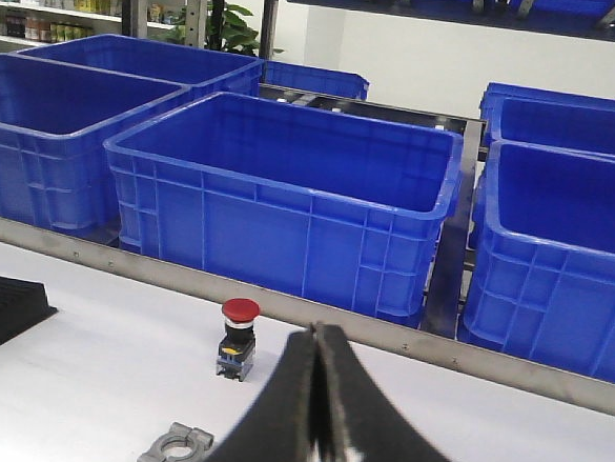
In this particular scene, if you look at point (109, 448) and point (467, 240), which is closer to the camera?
point (109, 448)

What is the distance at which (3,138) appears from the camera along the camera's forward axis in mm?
689

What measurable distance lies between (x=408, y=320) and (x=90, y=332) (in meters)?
0.366

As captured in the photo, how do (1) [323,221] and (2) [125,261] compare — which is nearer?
(1) [323,221]

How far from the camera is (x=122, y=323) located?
1.998 ft

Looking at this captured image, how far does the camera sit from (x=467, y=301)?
24.44 inches

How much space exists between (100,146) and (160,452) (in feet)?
1.460

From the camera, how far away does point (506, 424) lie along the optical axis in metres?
0.525

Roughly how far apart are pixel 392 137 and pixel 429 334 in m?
0.359

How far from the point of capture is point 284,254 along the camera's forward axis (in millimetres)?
632

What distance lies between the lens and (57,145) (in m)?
0.665

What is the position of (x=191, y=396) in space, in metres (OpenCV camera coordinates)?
(-0.112, 0.160, 0.507)

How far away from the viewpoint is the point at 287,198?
0.594m

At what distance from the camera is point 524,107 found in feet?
3.416

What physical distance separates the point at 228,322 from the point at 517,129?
789 millimetres

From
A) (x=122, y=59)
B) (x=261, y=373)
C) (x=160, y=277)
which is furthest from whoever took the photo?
(x=122, y=59)

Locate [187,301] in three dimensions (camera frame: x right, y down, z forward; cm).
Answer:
(-15.5, 9.1, 67.2)

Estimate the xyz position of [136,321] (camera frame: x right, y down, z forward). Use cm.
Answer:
(-20.2, 10.7, 61.5)

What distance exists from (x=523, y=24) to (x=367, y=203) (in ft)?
6.638

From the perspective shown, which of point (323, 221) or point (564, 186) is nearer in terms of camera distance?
point (323, 221)

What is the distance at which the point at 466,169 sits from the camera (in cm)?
107.5

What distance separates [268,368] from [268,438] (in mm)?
503

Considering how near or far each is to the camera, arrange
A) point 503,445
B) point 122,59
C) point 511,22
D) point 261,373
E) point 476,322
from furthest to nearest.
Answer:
point 511,22 → point 122,59 → point 476,322 → point 261,373 → point 503,445
